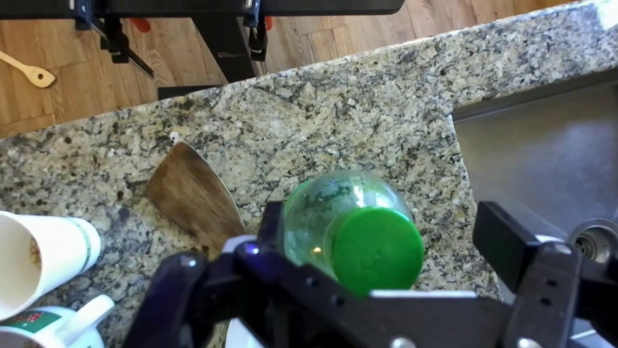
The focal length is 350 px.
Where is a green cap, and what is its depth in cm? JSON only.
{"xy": [376, 255], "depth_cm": 15.4}
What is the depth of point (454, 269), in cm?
41.4
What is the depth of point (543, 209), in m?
0.598
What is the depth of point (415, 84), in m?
0.420
